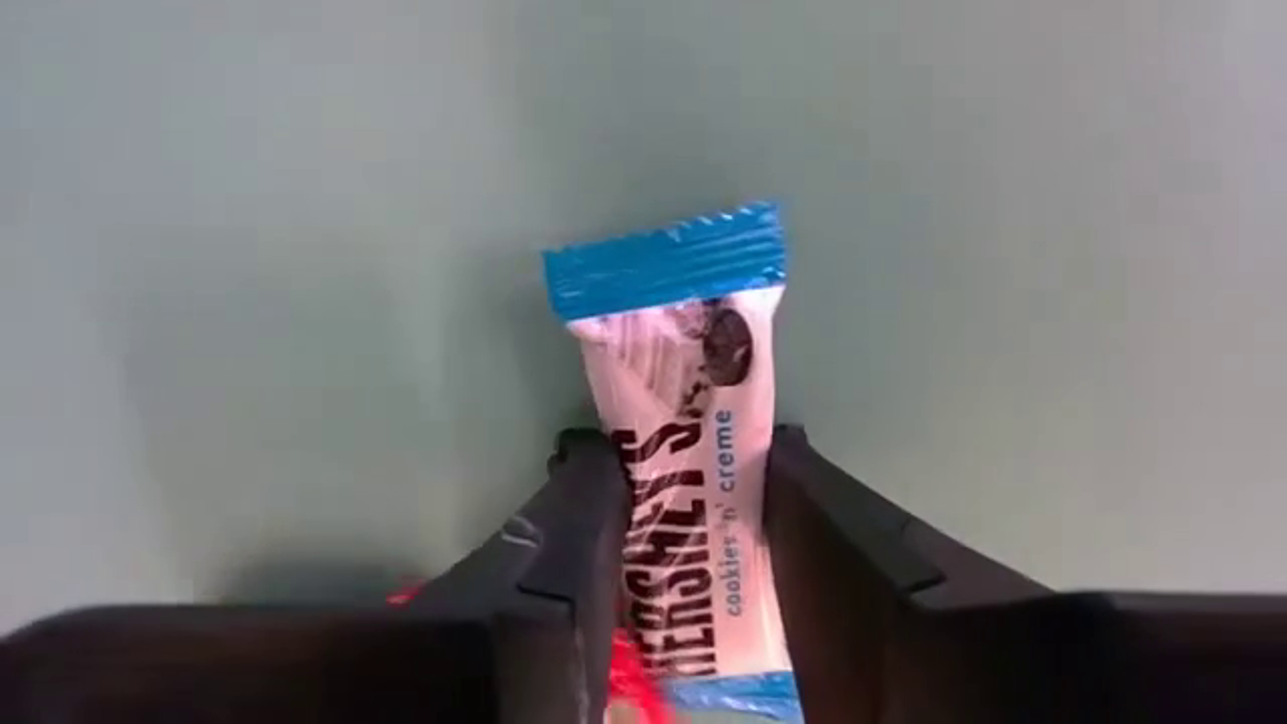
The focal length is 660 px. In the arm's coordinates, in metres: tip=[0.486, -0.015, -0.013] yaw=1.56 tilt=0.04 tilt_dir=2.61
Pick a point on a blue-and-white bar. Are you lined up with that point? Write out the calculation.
Blue-and-white bar: at (686, 483)
Where the gripper would land: (703, 472)
Gap right in the picture ≈ -0.004 m
Gap up in the picture ≈ 0.005 m
Picture right, in the arm's axes = (cos(yaw), sin(yaw)) = (cos(1.56), sin(1.56)) = (0.011, 1.000)
Picture up, in the arm's axes = (-sin(yaw), cos(yaw)) = (-1.000, 0.011)
Move = gap right · picture right + gap up · picture up = -0.004 · (0.011, 1.000) + 0.005 · (-1.000, 0.011) = (-0.005, -0.004) m
Goal = tip + move = (0.486, -0.015) + (-0.005, -0.004) = (0.481, -0.019) m
Distance to move = √((-0.005)² + (-0.004)²) = 0.006 m
Lined up (within 0.02 m)? 0.006 < 0.02, so yes
